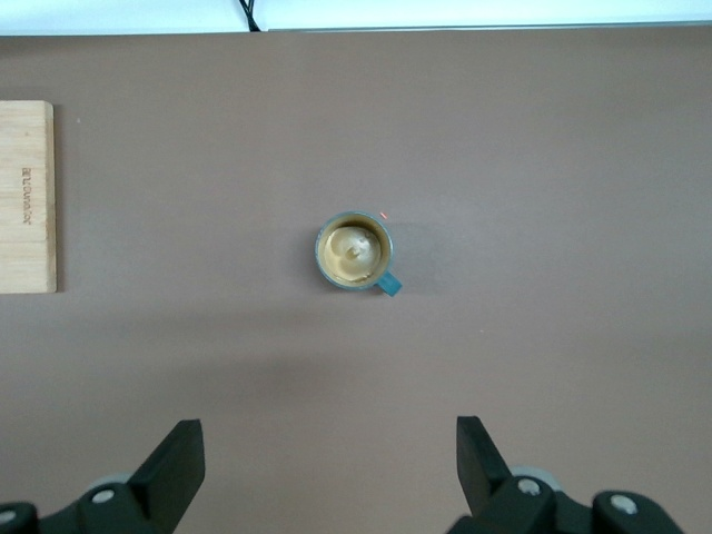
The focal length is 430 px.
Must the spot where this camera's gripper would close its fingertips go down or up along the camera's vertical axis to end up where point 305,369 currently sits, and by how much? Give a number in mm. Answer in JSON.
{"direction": "down", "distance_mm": 69}

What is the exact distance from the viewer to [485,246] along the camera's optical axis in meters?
0.552

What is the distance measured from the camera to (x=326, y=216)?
550mm

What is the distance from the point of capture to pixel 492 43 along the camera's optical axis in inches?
21.78

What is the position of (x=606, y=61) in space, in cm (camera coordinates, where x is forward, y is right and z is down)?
(55.5, 32.3, -27.0)

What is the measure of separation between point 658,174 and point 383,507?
560 millimetres

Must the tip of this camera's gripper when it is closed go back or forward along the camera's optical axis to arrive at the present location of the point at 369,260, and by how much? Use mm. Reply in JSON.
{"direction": "forward", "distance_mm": 386}

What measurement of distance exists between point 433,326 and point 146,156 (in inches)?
16.80

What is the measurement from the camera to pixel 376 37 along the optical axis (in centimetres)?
55.1

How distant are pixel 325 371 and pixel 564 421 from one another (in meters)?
0.316

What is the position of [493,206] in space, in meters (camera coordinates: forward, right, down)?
(0.552, 0.173, -0.080)

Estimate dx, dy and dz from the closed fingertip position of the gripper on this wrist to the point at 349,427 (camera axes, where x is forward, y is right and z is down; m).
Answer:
(0.385, 0.000, 0.143)

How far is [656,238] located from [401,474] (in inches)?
17.75

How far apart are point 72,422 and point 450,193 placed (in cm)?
56.4

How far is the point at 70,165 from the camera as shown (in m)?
0.545

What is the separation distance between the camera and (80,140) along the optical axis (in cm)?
54.6

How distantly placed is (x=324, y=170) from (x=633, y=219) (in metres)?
0.406

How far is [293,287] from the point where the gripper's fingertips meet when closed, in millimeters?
394

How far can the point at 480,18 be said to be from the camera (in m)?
0.553

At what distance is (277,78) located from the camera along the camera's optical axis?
0.549 metres

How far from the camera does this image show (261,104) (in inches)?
21.62

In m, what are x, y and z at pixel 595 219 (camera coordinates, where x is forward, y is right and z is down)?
(0.554, 0.307, -0.064)
